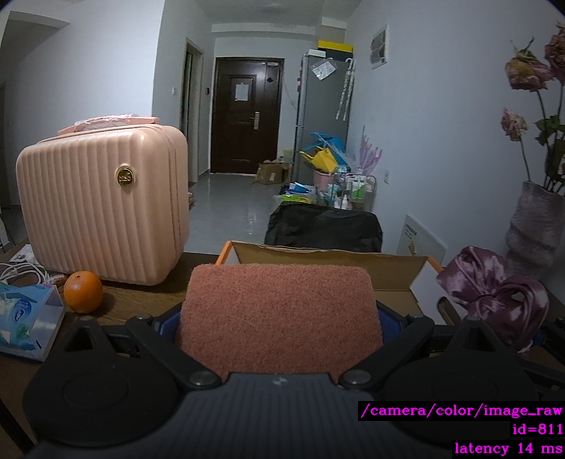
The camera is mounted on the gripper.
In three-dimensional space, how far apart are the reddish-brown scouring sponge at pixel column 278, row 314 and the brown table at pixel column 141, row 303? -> distance from the reddish-brown scouring sponge at pixel column 278, row 314 to the brown table at pixel column 141, row 303 is roughly 305 millimetres
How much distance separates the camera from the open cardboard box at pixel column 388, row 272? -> The open cardboard box at pixel column 388, row 272 appears at a camera distance of 399 millimetres.
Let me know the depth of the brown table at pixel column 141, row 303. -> Relative to the camera, the brown table at pixel column 141, row 303 sits at a depth of 334 millimetres.
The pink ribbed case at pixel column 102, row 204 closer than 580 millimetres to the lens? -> Yep.
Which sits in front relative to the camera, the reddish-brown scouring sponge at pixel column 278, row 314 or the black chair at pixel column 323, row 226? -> Between the reddish-brown scouring sponge at pixel column 278, row 314 and the black chair at pixel column 323, row 226, the one more in the foreground is the reddish-brown scouring sponge.
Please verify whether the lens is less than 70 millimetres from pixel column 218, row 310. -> Nope.
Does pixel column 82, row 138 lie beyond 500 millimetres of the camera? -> Nope.
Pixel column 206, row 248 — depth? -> Pixel column 206, row 248 has a depth from the camera of 2099 millimetres.
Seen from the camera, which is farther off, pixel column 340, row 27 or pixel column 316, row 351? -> In terms of distance to the camera, between pixel column 340, row 27 and pixel column 316, row 351 the larger belongs to pixel column 340, row 27.
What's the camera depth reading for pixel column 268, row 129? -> The camera is separated from pixel column 268, row 129 by 4275 millimetres.
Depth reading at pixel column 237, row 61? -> The depth of pixel column 237, row 61 is 3719 millimetres.
